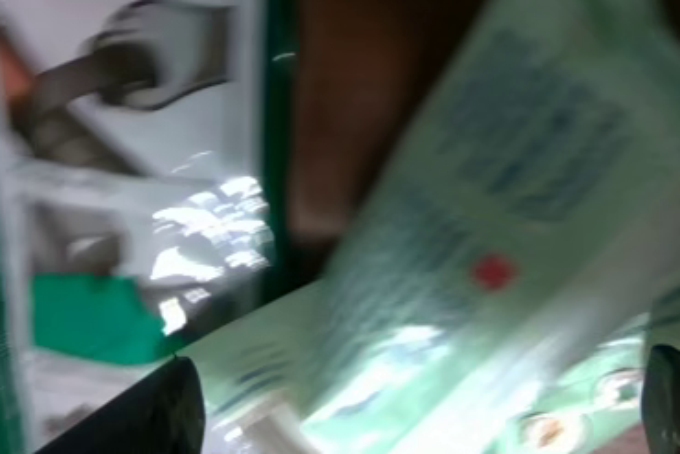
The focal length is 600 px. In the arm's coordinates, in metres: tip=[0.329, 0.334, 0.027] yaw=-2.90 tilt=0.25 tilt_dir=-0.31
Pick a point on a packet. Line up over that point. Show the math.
Packet: pixel (89, 34)
Where the gripper would land: (414, 396)
Gap right in the image ≈ -0.066 m
Gap up in the image ≈ 0.057 m
Image right, in the arm's axes = (cos(yaw), sin(yaw)) = (cos(-2.90), sin(-2.90)) = (-0.971, -0.239)
Image up, in the arm's axes = (-sin(yaw), cos(yaw)) = (0.239, -0.971)
Move = gap right × image right + gap up × image up = -0.066 × (-0.971, -0.239) + 0.057 × (0.239, -0.971) = (0.078, -0.040) m
New position = tip + move = (0.329, 0.334) + (0.078, -0.040) = (0.407, 0.294) m
Length of the move = √(0.078² + (-0.040)²) = 0.088 m
Lined up to begin with (within 0.02 m)? 0.088 ≥ 0.02, so no
